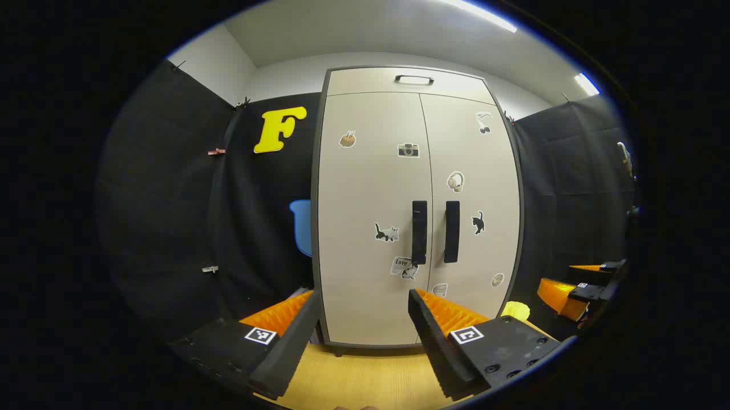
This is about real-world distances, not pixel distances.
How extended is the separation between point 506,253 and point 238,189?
3.744 feet

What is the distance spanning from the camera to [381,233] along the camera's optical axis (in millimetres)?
386

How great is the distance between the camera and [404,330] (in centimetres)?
38.2

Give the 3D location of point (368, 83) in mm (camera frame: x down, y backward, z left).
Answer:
(-398, -403, -14)

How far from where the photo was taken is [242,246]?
78.9 cm

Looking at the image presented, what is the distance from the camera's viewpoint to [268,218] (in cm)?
80.8

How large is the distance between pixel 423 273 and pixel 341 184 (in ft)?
0.97

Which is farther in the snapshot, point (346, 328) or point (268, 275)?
point (268, 275)

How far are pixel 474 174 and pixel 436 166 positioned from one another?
9.9 cm

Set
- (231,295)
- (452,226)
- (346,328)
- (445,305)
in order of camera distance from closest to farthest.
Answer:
(445,305) < (452,226) < (346,328) < (231,295)

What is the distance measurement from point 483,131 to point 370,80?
354 mm

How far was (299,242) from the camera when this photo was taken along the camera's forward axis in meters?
0.81

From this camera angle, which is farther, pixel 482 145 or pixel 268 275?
pixel 268 275

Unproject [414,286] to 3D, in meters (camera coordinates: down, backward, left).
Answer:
(0.211, -0.378, -0.119)

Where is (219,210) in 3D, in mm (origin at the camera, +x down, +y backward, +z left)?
(22, -762, 776)

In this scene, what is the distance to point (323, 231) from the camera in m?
0.40

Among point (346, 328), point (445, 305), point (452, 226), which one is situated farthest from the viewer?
point (346, 328)

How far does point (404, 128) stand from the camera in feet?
1.27

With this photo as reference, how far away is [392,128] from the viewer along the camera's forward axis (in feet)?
1.28

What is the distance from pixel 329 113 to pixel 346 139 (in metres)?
0.11

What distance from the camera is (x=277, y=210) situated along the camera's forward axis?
81.1cm

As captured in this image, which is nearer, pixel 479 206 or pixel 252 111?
pixel 479 206

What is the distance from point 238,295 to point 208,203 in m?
0.61
